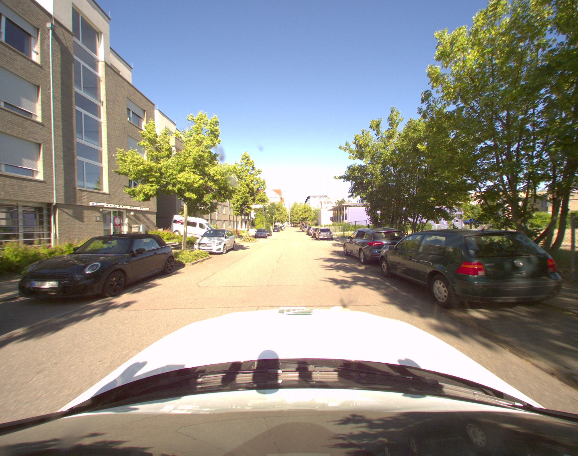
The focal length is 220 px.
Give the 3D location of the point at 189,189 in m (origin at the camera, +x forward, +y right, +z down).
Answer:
(10.12, -4.82, -1.70)

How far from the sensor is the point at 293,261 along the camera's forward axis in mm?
9910

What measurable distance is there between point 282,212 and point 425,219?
61.3 metres

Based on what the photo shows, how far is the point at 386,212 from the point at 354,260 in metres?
8.04

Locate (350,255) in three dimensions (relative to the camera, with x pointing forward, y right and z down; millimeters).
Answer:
(11527, 3075, 1517)

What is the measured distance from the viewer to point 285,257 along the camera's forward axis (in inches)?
439

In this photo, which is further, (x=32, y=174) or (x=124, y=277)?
(x=32, y=174)

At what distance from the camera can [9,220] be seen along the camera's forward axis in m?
9.93

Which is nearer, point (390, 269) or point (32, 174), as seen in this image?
point (390, 269)

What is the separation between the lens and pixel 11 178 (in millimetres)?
9692

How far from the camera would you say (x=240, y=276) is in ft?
23.2

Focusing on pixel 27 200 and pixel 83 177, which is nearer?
pixel 27 200

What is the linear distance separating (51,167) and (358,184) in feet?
61.9

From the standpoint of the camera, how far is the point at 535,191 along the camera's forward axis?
7.35 metres

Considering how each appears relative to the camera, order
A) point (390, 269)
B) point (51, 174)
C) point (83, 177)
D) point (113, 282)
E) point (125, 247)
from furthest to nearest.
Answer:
point (83, 177), point (51, 174), point (125, 247), point (390, 269), point (113, 282)

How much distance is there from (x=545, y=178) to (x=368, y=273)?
7.22m

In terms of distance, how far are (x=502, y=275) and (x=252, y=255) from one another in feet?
35.9

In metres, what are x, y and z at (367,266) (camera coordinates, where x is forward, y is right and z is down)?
(8.26, 2.85, 1.51)

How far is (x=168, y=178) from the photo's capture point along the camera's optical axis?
11.0 meters

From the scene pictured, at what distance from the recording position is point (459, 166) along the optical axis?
7.30 m

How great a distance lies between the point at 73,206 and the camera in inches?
487

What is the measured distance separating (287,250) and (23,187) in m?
13.6

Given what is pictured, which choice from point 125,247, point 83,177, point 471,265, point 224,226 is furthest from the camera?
point 224,226
